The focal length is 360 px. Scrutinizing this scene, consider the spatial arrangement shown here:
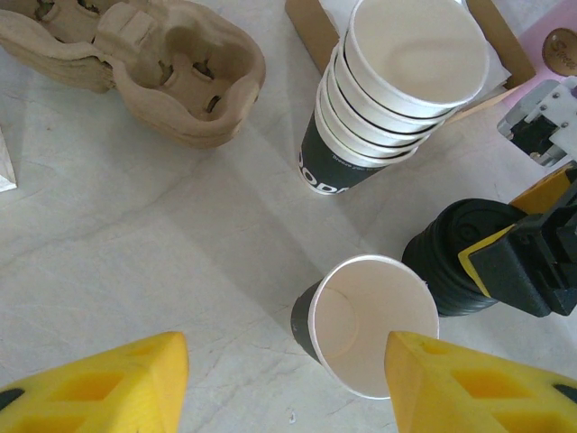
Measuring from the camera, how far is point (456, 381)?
0.07 m

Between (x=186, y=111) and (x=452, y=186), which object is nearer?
(x=186, y=111)

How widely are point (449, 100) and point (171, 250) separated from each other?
0.800 feet

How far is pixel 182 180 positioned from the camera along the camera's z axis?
1.091 ft

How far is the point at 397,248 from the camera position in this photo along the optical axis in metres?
0.36

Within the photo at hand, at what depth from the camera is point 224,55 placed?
307 mm

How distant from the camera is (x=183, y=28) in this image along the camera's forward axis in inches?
11.73

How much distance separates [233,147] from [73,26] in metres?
0.17

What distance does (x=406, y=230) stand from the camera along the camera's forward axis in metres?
0.37

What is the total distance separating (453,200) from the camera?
39.5cm

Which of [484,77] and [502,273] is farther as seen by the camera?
[502,273]

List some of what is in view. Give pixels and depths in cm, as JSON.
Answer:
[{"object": "pale marbled bench", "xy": [135, 234], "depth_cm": 31.0}, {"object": "paper cup", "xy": [375, 324], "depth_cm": 29.7}]

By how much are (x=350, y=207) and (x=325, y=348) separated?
14.0 cm

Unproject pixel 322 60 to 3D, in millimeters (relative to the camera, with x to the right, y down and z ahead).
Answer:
(43, -172, 386)

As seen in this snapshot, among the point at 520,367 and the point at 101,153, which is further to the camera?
the point at 101,153

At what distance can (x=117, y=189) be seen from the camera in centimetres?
31.7

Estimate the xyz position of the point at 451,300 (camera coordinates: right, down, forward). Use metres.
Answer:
(0.144, 0.071, 0.302)

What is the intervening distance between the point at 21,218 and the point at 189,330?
0.555 feet
